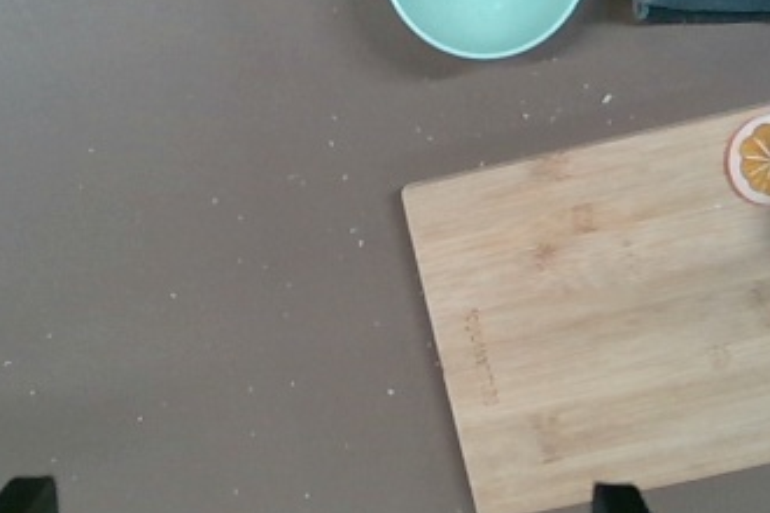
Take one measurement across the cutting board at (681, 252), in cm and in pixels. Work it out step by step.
Physical size: about 23.7 cm
Endpoints: (655, 131), (729, 470)
Size in the image = sqrt((729 - 655)^2 + (470 - 131)^2) = 347 px
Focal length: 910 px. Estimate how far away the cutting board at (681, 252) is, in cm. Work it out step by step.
Distance from the camera = focal length * physical size / size in the image = 910 * 23.7 / 347 = 62.2 cm
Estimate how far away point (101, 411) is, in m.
0.62
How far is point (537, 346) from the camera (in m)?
0.59
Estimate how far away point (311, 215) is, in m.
0.60
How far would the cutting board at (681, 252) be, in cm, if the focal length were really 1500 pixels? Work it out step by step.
Distance from the camera = focal length * physical size / size in the image = 1500 * 23.7 / 347 = 102.4 cm
